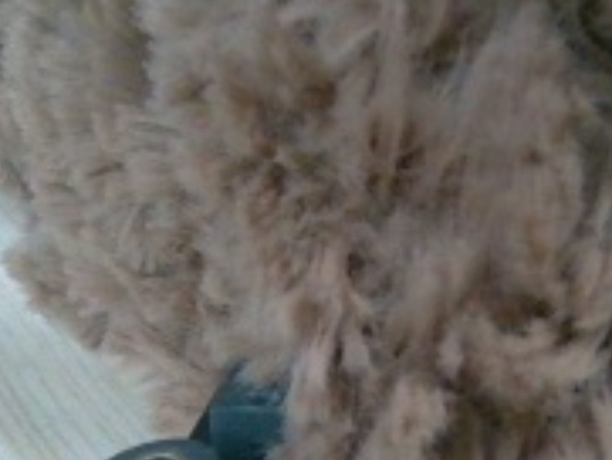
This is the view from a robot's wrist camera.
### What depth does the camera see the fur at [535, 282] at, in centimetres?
around 6.5 centimetres

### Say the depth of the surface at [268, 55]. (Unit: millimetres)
around 79 millimetres

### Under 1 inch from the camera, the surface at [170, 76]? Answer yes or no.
no

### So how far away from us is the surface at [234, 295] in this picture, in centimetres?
around 8.5 centimetres

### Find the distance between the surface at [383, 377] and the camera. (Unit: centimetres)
around 7.1 centimetres

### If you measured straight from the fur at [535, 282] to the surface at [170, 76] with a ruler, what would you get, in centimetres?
around 4.8 centimetres

